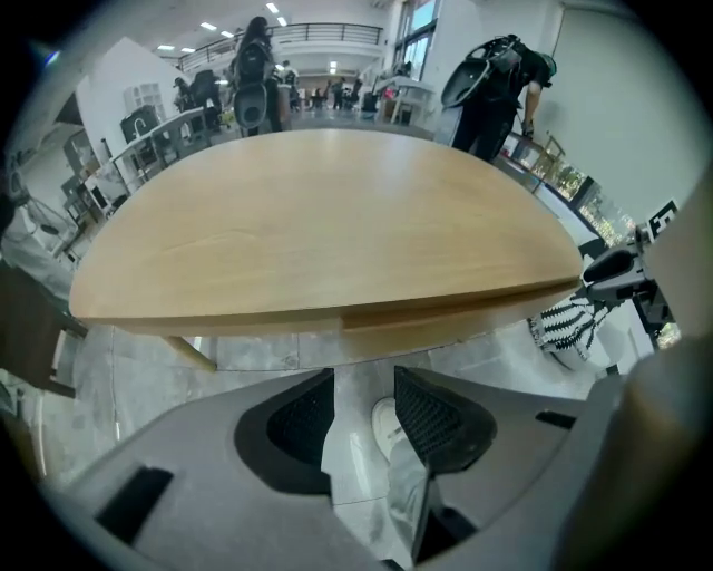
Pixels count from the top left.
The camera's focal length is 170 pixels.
- Tell me which of the spot at (x=223, y=213) and the spot at (x=257, y=298) is more distant from the lens.
(A) the spot at (x=223, y=213)
(B) the spot at (x=257, y=298)
- (A)
- In this picture, how far from the camera is the spot at (x=264, y=284)?
(A) 10.7 in
(B) 7.0 in
(C) 3.0 in
(D) 4.6 in
- (C)
- I'd like the distance from the camera to the spot at (x=235, y=232).
(A) 7.6 in
(B) 0.9 in
(C) 1.9 in
(D) 3.8 in
- (D)
- The spot at (x=406, y=277) or the spot at (x=248, y=177): which one is farther away from the camera?
(A) the spot at (x=248, y=177)
(B) the spot at (x=406, y=277)
- (A)
- How far is the spot at (x=264, y=284) away from the spot at (x=235, y=232)?
(A) 2.2 in
(B) 4.2 in
(C) 1.1 in
(D) 0.6 in
- (A)
- Can you tell how far the spot at (x=291, y=290) is from the camera?
(A) 0.3 in
(B) 1.5 in
(C) 3.0 in
(D) 0.7 in
- (C)
